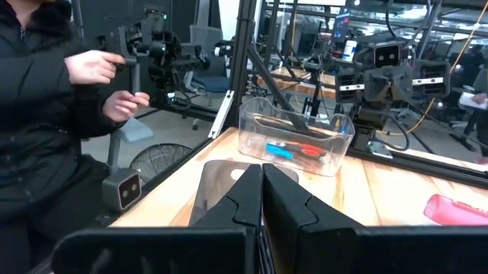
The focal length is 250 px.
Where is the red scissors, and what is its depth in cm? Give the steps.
Position in the image: (309, 151)
Edge pixels: (272, 142), (324, 155)
Apparent span = √((324 - 272)² + (155 - 142)²) = 54 px
Actual span ≈ 11.7 cm
Distance from the camera = focal length · actual span / apparent span = 250 · 11.7 / 54 = 54.2 cm
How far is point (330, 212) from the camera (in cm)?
6.5
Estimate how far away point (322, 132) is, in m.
0.59
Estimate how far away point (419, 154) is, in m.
0.71
